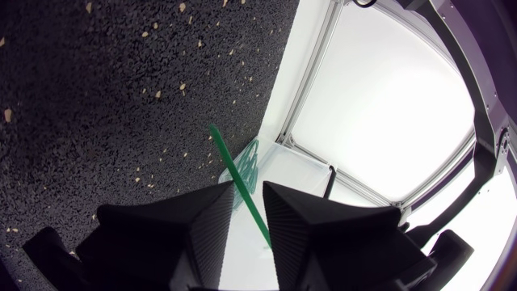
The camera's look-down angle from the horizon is 11°.
